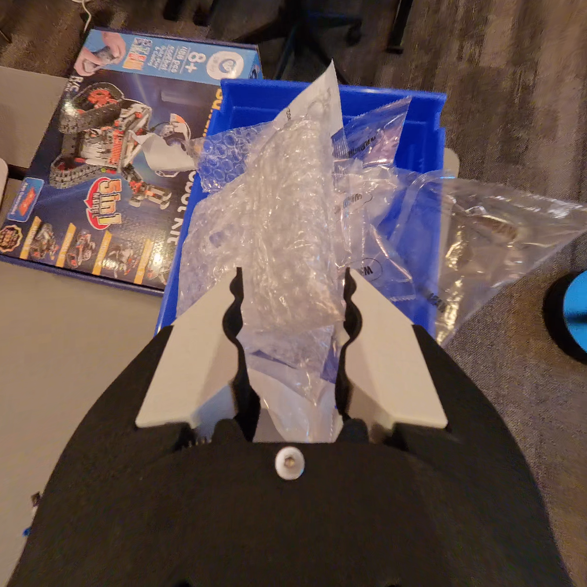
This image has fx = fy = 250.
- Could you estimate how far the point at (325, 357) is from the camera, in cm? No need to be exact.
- 18 cm.
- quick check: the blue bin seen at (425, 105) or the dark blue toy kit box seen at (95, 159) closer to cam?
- The blue bin.
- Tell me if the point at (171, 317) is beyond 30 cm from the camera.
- No.
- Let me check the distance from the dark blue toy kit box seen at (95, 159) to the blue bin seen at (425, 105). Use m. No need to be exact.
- 0.35 m.
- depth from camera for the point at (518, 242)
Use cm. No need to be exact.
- 14 cm.
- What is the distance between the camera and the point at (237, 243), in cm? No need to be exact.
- 18 cm.
